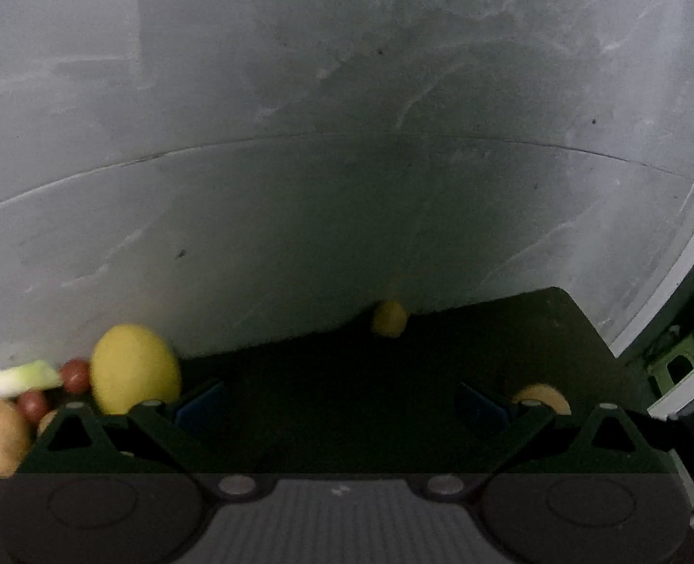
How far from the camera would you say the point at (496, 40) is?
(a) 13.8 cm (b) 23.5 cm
a
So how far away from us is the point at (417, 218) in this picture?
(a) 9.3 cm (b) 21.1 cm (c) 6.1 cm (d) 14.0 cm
b
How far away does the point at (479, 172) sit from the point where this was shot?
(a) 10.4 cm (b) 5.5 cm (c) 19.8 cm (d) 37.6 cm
c
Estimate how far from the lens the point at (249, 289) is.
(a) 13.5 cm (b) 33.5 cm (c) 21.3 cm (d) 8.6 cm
c
